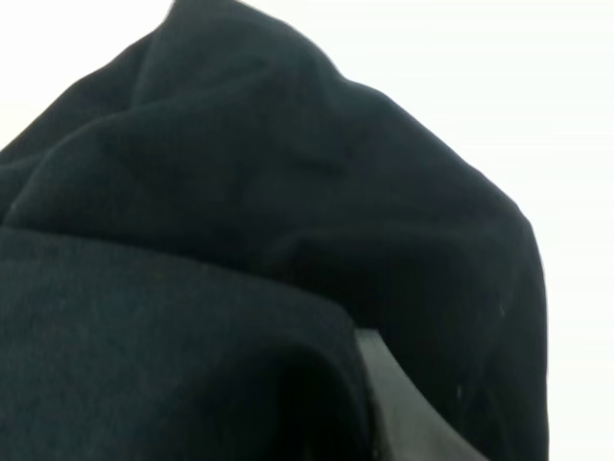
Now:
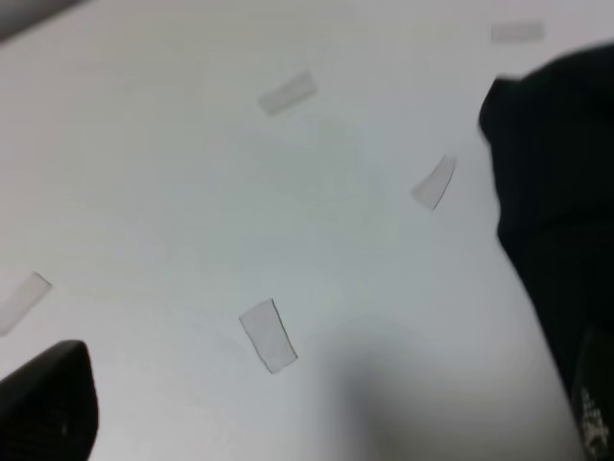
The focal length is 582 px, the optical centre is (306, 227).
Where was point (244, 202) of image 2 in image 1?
out of view
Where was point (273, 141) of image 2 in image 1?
out of view
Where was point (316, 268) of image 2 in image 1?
out of view
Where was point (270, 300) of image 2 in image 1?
out of view
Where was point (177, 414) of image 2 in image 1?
out of view
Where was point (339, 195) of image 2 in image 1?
out of view
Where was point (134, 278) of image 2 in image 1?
out of view
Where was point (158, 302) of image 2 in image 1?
out of view
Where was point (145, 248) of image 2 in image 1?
out of view
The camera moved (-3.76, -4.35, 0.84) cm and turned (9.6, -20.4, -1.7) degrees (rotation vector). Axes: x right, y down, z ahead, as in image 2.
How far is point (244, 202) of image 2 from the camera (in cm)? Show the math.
Same point in image 1: out of view, so can't triangulate
Depth by eye ≈ 29.0 cm
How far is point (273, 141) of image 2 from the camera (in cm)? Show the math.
Same point in image 1: out of view, so can't triangulate
Depth by eye ≈ 30.4 cm
